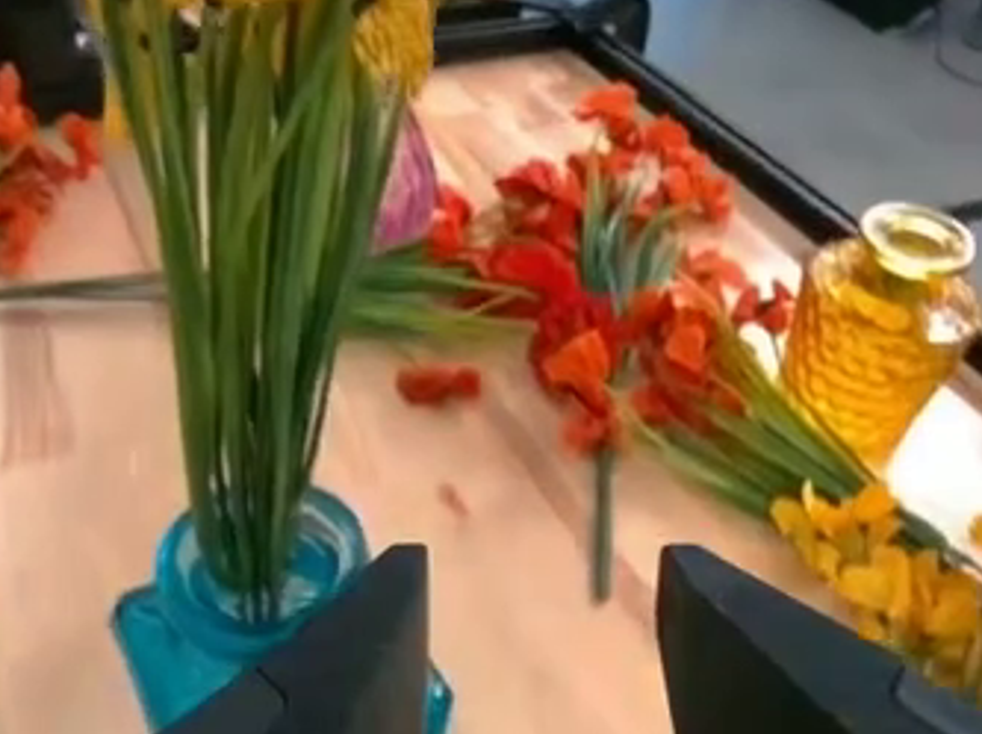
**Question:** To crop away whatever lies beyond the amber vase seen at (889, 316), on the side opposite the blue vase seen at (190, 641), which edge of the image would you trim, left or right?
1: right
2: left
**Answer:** 1

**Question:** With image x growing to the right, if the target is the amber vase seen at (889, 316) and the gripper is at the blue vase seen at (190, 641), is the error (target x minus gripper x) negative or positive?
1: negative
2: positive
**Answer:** 2

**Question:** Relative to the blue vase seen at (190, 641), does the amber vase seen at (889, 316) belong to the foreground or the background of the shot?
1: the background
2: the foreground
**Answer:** 1

